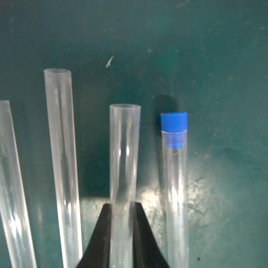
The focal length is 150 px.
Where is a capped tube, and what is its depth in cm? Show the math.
Location: (175, 185)
Edge pixels: (165, 190), (187, 189)
Size in the image = sqrt((187 - 165)^2 + (190 - 189)^2) = 22 px
Actual size ≈ 1.5 cm
Distance = focal length * actual size / size in the image = 150 * 1.5 / 22 = 10.2 cm
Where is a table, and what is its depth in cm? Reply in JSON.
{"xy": [256, 69], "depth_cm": 9.4}
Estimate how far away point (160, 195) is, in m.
0.106
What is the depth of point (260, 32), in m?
0.090
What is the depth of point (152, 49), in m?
0.092
